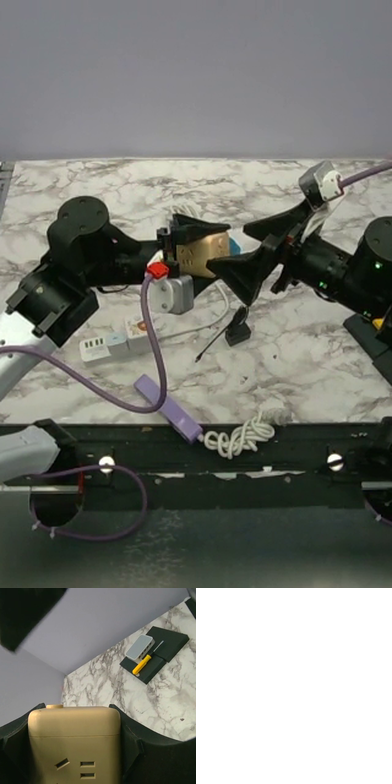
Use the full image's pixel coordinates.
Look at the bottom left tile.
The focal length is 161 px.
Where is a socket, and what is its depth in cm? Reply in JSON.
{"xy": [74, 725], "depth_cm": 9.0}
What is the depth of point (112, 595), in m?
0.644
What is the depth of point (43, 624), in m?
0.760
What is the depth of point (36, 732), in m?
0.090
